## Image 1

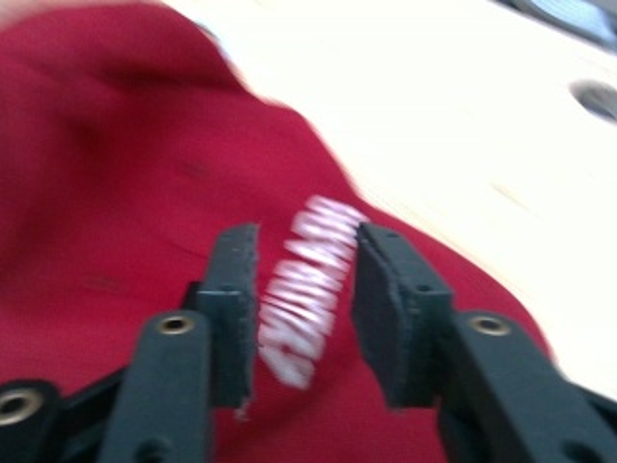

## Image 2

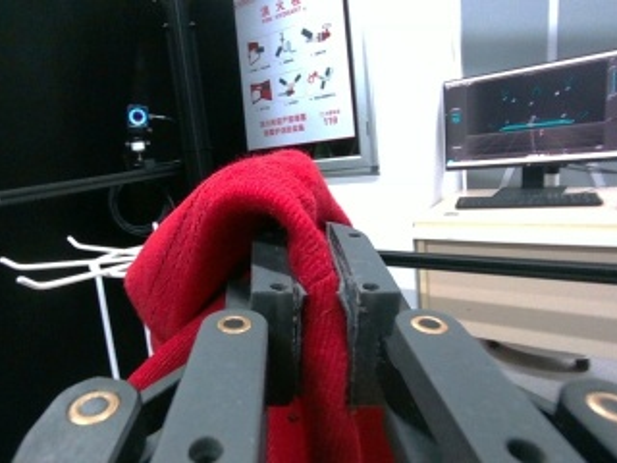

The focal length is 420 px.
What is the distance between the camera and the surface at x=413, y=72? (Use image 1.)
Roughly 0.332 m from the viewpoint.
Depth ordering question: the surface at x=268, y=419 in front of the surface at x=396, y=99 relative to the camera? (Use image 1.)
Yes
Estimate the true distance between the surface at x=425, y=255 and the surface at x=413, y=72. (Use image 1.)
roughly 0.176 m
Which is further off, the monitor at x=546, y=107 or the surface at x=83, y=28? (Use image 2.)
The monitor at x=546, y=107, I'd say.
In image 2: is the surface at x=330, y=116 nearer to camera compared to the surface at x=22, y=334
No
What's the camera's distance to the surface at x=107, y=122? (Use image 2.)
Close to 1.372 m.
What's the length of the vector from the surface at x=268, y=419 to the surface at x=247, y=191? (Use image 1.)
Estimated: 0.107 m.
